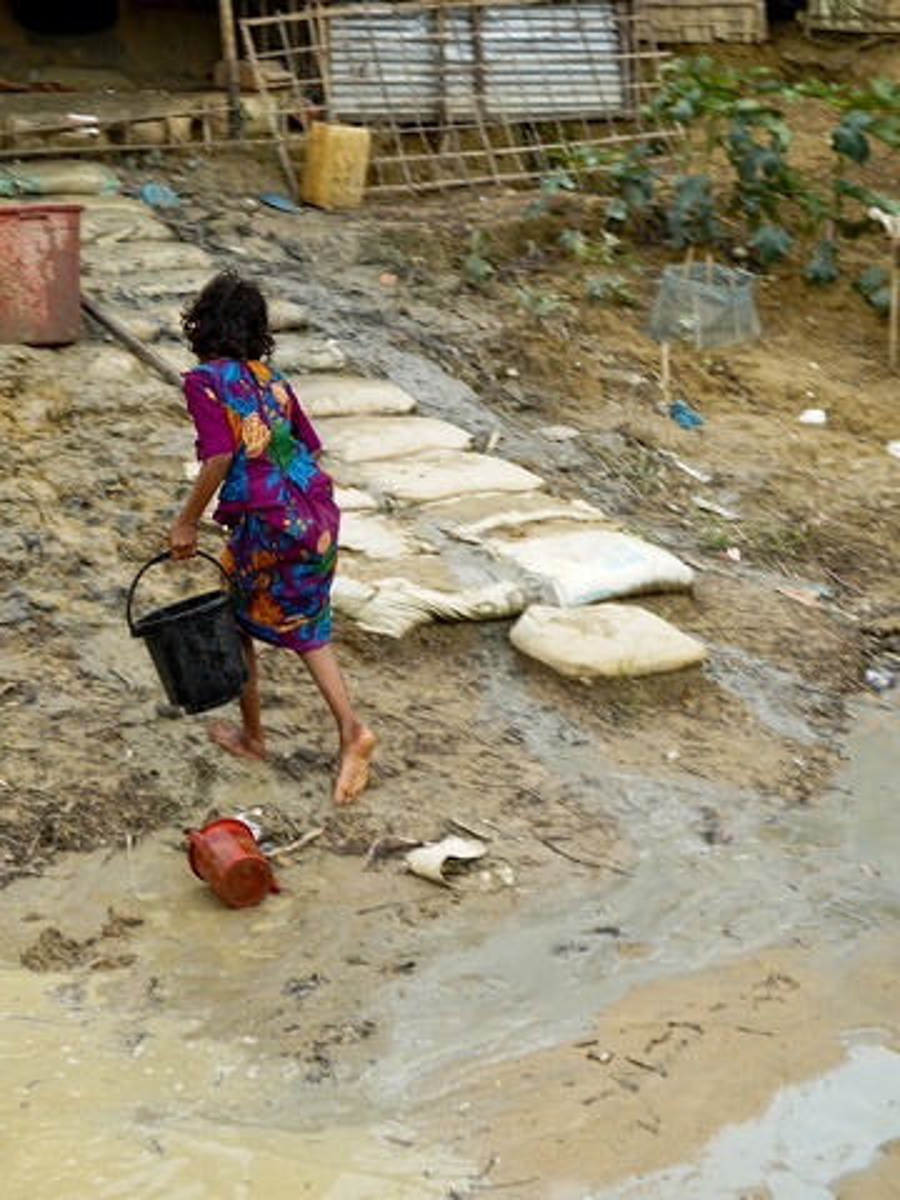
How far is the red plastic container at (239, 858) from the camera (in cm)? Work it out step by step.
Opposite edges: (210, 820), (251, 907)
Actual span ≈ 23.2 cm
Span in the image = √((251 - 210)² + (907 - 820)²) = 96 px
Focal length ≈ 1750 px
Distance from the camera = focal length · actual span / span in the image = 1750 · 23.2 / 96 = 422.9 cm
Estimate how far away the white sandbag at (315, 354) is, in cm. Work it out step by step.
Opposite edges: (273, 355), (346, 355)
Actual span ≈ 29.8 cm
Span in the image = 346 - 273 = 73 px
Distance from the camera = focal length · actual span / span in the image = 1750 · 29.8 / 73 = 714.4 cm
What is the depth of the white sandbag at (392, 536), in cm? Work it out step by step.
Opposite edges: (339, 539), (432, 546)
Actual span ≈ 30.8 cm
Span in the image = √((432 - 339)² + (546 - 539)²) = 93 px
Distance from the camera = focal length · actual span / span in the image = 1750 · 30.8 / 93 = 579.6 cm
